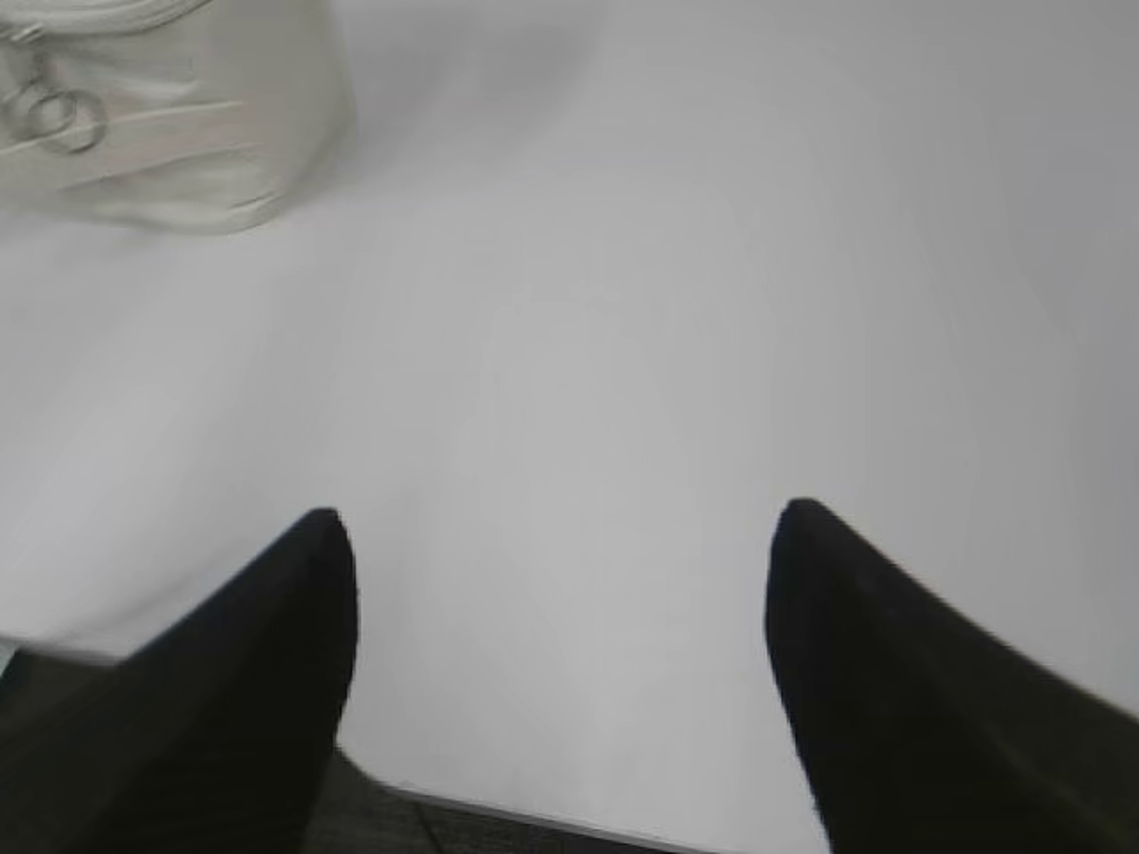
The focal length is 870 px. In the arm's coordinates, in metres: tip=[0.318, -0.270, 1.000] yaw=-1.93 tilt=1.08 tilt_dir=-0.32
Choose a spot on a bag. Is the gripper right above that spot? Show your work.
Bag: at (132, 146)
Where the gripper would land: (608, 850)
Gap right in the image ≈ -0.203 m
Gap up in the image ≈ 0.287 m
Image right, in the arm's axes = (cos(yaw), sin(yaw)) = (cos(-1.93), sin(-1.93)) = (-0.352, -0.936)
Image up, in the arm's axes = (-sin(yaw), cos(yaw)) = (0.936, -0.352)
Move = gap right × image right + gap up × image up = -0.203 × (-0.352, -0.936) + 0.287 × (0.936, -0.352) = (0.340, 0.089) m
Target = tip + move = (0.318, -0.270) + (0.340, 0.089) = (0.658, -0.181) m
Distance to move = √(0.340² + 0.089²) = 0.351 m
Lined up (within 0.02 m)? 0.351 ≥ 0.02, so no
